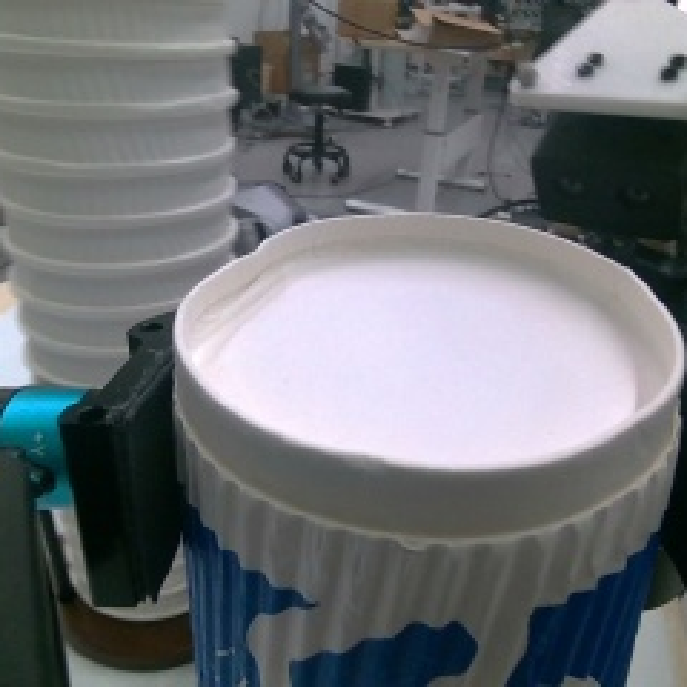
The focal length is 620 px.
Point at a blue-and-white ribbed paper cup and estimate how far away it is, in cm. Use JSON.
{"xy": [430, 362], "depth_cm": 7.9}
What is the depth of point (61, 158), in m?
0.174
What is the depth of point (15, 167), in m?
0.178
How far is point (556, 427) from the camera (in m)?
0.069
